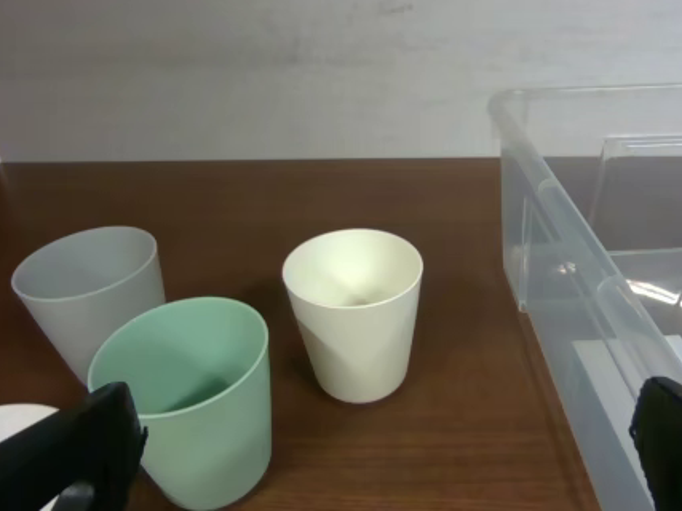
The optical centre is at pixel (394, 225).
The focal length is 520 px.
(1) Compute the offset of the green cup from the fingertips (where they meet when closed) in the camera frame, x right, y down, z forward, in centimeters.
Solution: [-10.9, 3.5, 18.2]
